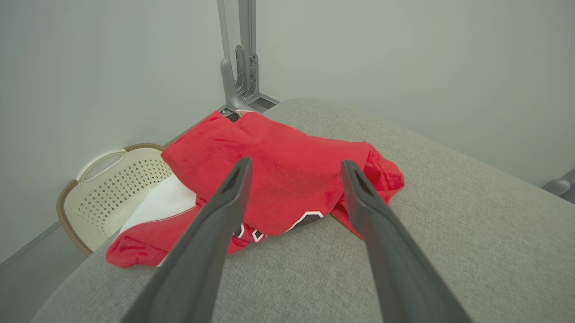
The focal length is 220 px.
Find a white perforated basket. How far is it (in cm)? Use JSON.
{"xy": [100, 198], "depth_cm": 51.6}
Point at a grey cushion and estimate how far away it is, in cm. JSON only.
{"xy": [490, 225], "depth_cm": 23.1}
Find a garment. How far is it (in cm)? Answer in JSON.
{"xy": [296, 192], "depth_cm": 19.9}
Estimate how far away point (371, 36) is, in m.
0.54
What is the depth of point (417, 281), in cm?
5.5
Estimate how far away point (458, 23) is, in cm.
43.8
